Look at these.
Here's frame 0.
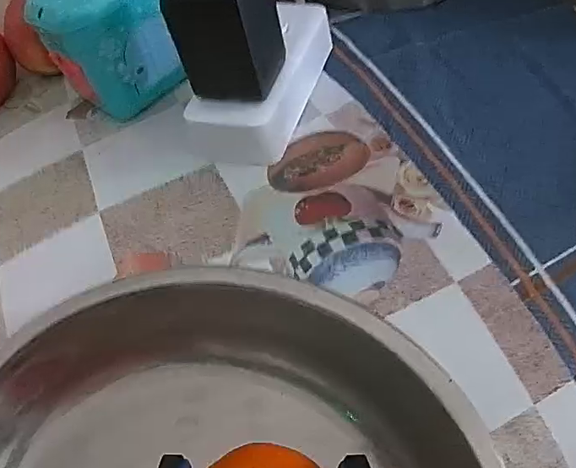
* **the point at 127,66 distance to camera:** 27.6 centimetres
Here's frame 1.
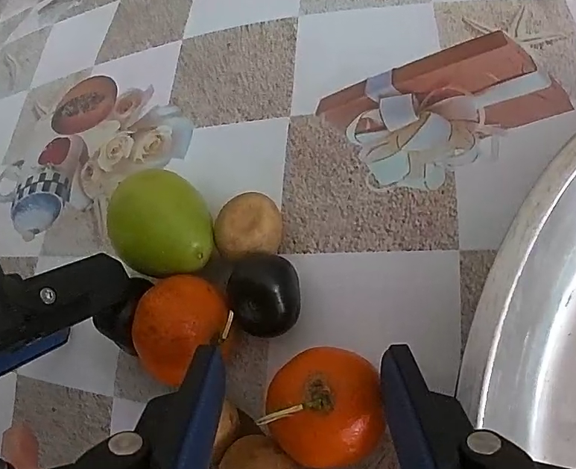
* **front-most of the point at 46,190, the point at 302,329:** the point at 302,329
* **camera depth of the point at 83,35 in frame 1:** 27.2 centimetres
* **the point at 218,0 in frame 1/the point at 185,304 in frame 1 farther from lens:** the point at 218,0 in frame 1
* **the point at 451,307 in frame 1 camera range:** 14.3 centimetres
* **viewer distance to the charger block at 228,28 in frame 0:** 21.3 centimetres
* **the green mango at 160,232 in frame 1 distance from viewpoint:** 15.3 centimetres
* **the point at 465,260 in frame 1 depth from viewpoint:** 14.7 centimetres
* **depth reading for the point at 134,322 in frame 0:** 19.8 centimetres
